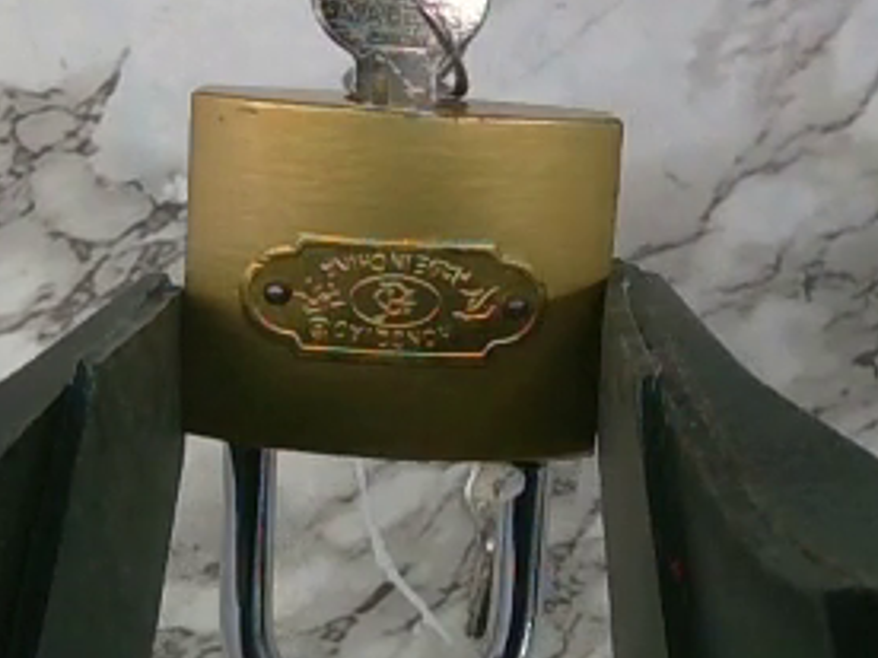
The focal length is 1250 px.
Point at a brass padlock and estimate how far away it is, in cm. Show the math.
Position in the image: (396, 239)
Edges: (192, 173), (614, 197)
Apparent span = sqrt((614 - 192)**2 + (197 - 173)**2) = 423 px
True span ~ 4.6 cm
Depth = focal length * true span / apparent span = 1250 * 4.6 / 423 = 13.6 cm
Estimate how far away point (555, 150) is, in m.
0.13
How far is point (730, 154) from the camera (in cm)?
25.4
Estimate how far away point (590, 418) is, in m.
0.14
